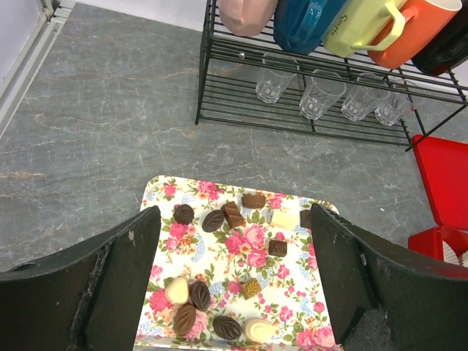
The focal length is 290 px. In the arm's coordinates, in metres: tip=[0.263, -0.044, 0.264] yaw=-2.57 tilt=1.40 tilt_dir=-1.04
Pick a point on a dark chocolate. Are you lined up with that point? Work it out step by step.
Dark chocolate: pixel (228, 329)
Going straight down, the gripper lands at: (193, 284)
Gap right in the image ≈ 0.046 m
Gap up in the image ≈ -0.049 m
Image right, in the arm's axes = (cos(yaw), sin(yaw)) = (cos(-2.57), sin(-2.57)) = (-0.841, -0.541)
Image up, in the arm's axes = (-sin(yaw), cos(yaw)) = (0.541, -0.841)
Move = gap right × image right + gap up × image up = 0.046 × (-0.841, -0.541) + (-0.049) × (0.541, -0.841) = (-0.065, 0.016) m
New position = tip + move = (0.263, -0.044) + (-0.065, 0.016) = (0.198, -0.028) m
Length of the move = √((-0.065)² + 0.016²) = 0.067 m
Lined up (within 0.02 m)? 0.067 ≥ 0.02, so no
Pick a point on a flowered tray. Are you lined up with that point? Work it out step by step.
Flowered tray: pixel (224, 257)
Going straight down, the gripper lands at: (193, 284)
Gap right in the image ≈ 0.041 m
Gap up in the image ≈ 0.038 m
Image right, in the arm's axes = (cos(yaw), sin(yaw)) = (cos(-2.57), sin(-2.57)) = (-0.841, -0.541)
Image up, in the arm's axes = (-sin(yaw), cos(yaw)) = (0.541, -0.841)
Move = gap right × image right + gap up × image up = 0.041 × (-0.841, -0.541) + 0.038 × (0.541, -0.841) = (-0.014, -0.054) m
New position = tip + move = (0.263, -0.044) + (-0.014, -0.054) = (0.249, -0.098) m
Length of the move = √((-0.014)² + (-0.054)²) = 0.056 m
Lined up (within 0.02 m)? 0.056 ≥ 0.02, so no
